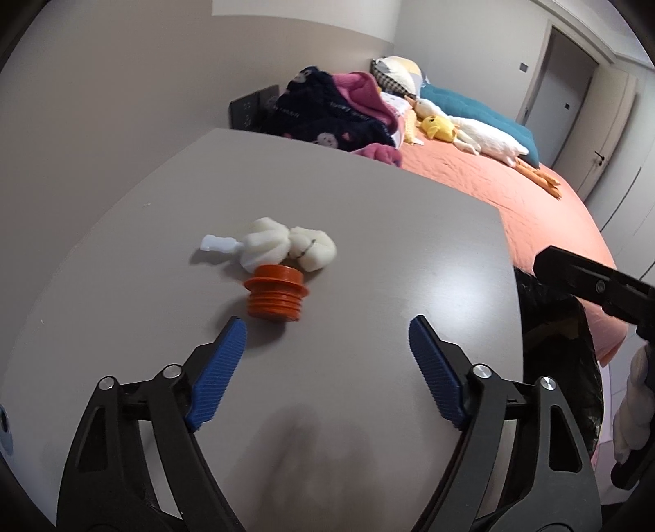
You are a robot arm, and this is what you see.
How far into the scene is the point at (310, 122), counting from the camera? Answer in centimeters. 44.0 cm
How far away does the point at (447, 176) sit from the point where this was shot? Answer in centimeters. 91.5 cm
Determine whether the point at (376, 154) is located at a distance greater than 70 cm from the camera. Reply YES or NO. NO
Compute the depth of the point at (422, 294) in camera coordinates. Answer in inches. 8.1 in
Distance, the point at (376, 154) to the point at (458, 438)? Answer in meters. 0.422 m
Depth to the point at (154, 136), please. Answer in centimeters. 25.5 cm
